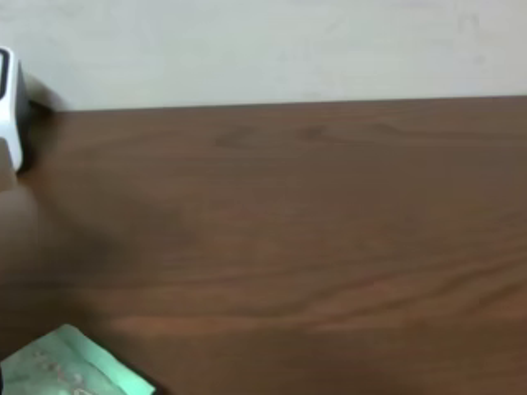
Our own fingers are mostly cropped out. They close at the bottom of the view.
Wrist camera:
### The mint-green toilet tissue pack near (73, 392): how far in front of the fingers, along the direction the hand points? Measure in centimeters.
12.6

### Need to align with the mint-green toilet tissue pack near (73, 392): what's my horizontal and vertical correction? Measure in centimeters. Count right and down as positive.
(-9.6, +13.6)

